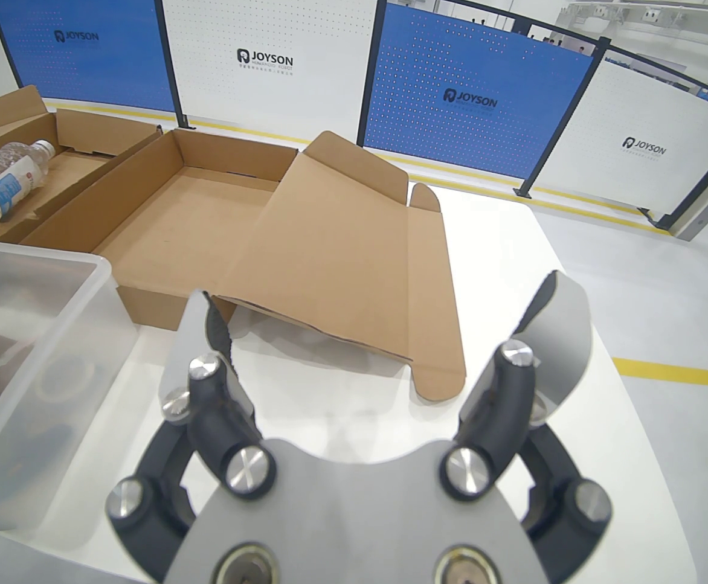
- Estimate the distance between the camera and pixel column 551, row 234.
- 193.8 cm.
- Pixel column 121, row 316 vs pixel column 239, row 57, which is nearer the lens?
- Pixel column 121, row 316.
- Is pixel column 352, row 19 at a shallower depth than pixel column 248, row 333? Write 1 for yes and 0 for no.
- 0
- Give me the range from the camera to pixel column 481, row 361.
- 33.2 cm.
- Tell me the distance between the camera and pixel column 94, row 488.
- 21.4 cm.
- What is the direct line distance between pixel column 239, row 57 and pixel column 352, row 19?
- 85.2 cm.
